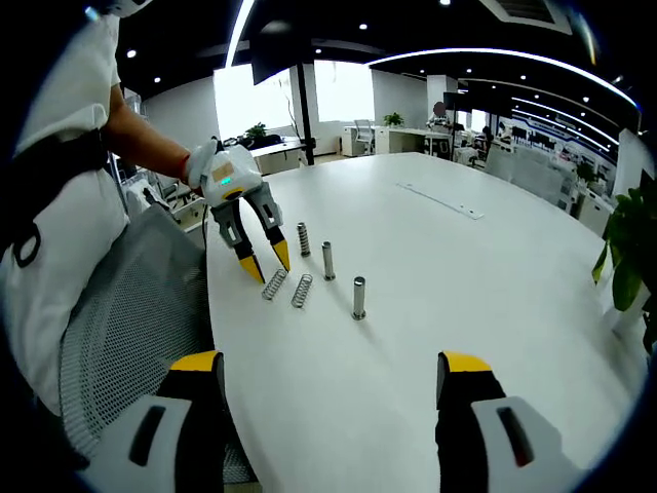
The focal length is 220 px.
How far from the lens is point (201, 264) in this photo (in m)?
0.373

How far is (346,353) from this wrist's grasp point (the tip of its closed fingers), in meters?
0.099

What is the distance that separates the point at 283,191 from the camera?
655 millimetres

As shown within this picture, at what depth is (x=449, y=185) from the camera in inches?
25.19

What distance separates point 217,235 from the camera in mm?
452

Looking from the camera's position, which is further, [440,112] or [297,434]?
[440,112]

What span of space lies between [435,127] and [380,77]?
2.360 m

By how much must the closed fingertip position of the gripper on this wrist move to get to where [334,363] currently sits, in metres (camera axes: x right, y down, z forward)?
(-0.002, 0.051, 0.080)

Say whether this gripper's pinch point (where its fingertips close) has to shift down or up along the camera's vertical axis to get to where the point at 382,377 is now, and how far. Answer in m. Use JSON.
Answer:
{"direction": "down", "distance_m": 0.060}

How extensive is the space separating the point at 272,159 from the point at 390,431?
3125mm

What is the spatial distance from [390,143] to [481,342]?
4060 millimetres

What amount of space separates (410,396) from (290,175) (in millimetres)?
842

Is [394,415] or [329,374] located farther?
[329,374]

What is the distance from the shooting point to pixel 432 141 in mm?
3408

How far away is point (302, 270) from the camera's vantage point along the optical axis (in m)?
0.333

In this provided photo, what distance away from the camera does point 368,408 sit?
162 millimetres

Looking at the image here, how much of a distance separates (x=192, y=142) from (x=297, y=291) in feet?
15.584

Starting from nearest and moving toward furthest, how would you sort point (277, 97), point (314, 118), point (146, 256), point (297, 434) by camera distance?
point (297, 434), point (146, 256), point (277, 97), point (314, 118)

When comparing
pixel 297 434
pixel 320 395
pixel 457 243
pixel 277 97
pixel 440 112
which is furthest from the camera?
pixel 277 97

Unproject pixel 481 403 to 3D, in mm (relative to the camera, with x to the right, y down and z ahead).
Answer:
(57, 57, 53)

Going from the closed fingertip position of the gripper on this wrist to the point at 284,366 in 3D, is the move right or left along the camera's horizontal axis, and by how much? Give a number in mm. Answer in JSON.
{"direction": "left", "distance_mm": 54}

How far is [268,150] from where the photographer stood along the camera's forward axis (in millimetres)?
1020

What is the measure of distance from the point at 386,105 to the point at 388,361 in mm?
6257

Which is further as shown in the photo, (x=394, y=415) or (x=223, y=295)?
(x=223, y=295)

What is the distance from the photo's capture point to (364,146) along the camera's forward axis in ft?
14.340

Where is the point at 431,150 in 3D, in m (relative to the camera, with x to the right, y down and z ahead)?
(1.887, -1.981, 3.469)

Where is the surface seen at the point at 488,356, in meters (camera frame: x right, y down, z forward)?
(0.177, 0.116, 0.179)
